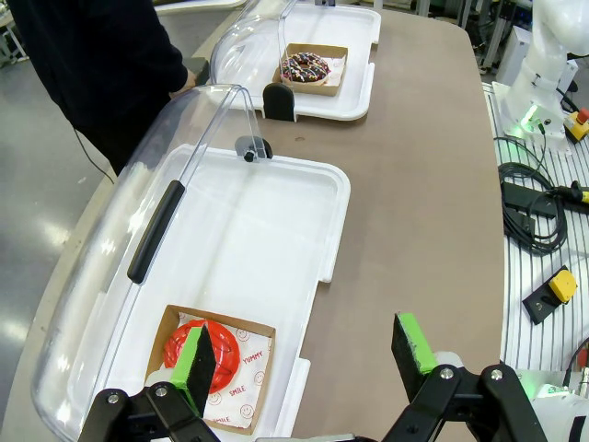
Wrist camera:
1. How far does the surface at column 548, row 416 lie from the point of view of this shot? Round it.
Around 35 centimeters.
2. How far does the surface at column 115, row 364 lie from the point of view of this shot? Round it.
Around 39 centimeters.
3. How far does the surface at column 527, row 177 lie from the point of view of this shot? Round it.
Around 67 centimeters.
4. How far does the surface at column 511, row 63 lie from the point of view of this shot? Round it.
Around 154 centimeters.
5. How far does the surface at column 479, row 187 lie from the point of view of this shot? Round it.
Around 49 centimeters.
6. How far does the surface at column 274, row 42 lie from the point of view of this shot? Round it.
Around 49 centimeters.
